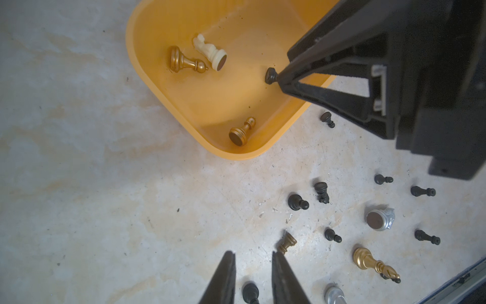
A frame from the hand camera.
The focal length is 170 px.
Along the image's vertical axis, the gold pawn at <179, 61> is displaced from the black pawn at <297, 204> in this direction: up.
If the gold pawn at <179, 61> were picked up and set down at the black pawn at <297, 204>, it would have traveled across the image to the right.
